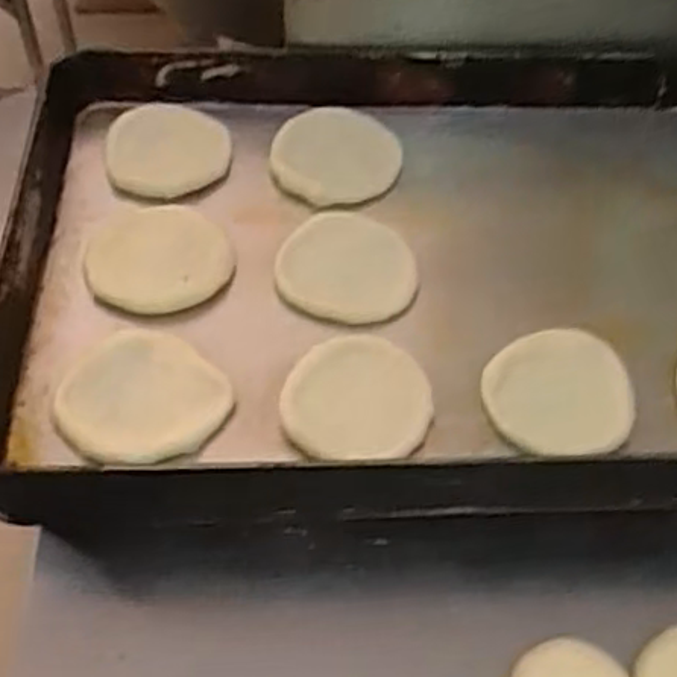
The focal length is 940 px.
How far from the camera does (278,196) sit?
2.468 feet

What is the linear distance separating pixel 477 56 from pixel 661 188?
0.190 meters

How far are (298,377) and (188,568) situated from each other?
0.479 ft

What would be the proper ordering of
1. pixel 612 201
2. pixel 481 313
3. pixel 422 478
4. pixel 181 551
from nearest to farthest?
pixel 422 478 < pixel 181 551 < pixel 481 313 < pixel 612 201

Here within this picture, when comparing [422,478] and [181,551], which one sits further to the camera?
[181,551]

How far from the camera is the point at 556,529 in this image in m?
0.610

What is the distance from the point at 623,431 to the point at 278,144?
362 millimetres

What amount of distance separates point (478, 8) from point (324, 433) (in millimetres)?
399

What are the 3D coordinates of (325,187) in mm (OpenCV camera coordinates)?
(-10, -119, 749)

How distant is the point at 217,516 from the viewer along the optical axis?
574mm

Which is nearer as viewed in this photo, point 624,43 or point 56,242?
point 56,242

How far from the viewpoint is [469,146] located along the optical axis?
801mm

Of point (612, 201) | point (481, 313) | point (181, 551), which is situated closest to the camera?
point (181, 551)

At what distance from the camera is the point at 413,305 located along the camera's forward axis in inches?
26.09

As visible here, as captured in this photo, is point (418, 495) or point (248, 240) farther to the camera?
point (248, 240)

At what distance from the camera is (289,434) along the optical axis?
593mm

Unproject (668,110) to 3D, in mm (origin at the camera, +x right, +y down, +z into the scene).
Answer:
(291, -201, 826)

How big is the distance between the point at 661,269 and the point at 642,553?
20.8 centimetres

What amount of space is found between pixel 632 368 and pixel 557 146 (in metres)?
0.260

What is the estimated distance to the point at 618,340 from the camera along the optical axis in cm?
65.5

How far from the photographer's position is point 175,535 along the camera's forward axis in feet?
1.944

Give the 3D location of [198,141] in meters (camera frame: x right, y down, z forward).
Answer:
(-0.112, -0.157, 0.768)

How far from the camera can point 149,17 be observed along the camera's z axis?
2.298 meters
